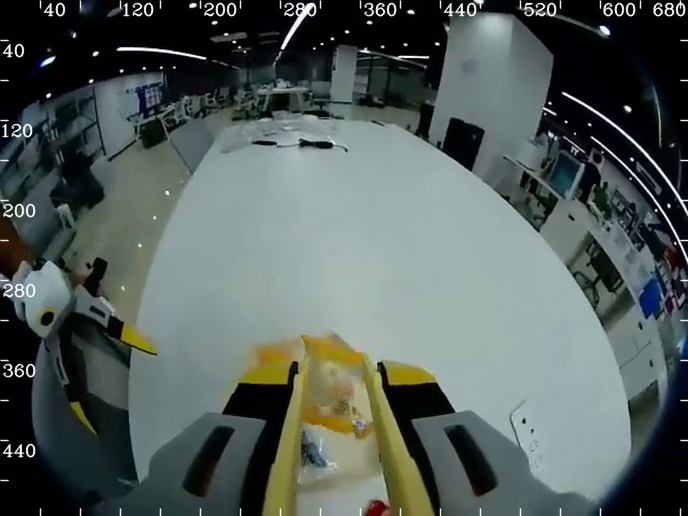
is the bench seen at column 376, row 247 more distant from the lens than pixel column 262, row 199 No.
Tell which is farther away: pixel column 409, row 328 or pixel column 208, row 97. pixel column 208, row 97
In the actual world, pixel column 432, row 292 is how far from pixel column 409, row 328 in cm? 9.4
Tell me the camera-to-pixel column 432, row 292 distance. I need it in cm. 38.9
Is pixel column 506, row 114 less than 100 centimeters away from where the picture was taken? No.
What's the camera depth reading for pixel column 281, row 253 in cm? 42.1
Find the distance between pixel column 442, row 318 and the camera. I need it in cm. 35.2
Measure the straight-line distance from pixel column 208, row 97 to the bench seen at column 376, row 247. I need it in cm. 675.6
